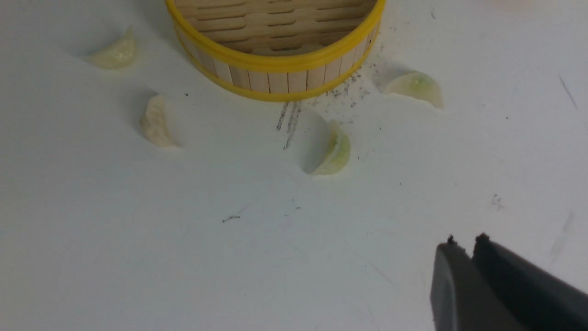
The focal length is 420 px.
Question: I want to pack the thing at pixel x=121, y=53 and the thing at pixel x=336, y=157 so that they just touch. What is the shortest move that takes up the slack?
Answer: approximately 8.7 in

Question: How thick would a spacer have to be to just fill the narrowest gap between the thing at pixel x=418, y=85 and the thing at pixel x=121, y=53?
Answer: approximately 10.5 in

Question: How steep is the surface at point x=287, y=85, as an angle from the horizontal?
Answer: approximately 89°

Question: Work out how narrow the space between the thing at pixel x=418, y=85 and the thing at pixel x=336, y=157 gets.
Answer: approximately 2.5 in

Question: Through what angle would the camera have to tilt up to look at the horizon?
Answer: approximately 69°

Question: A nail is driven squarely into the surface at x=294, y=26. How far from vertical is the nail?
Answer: approximately 2°

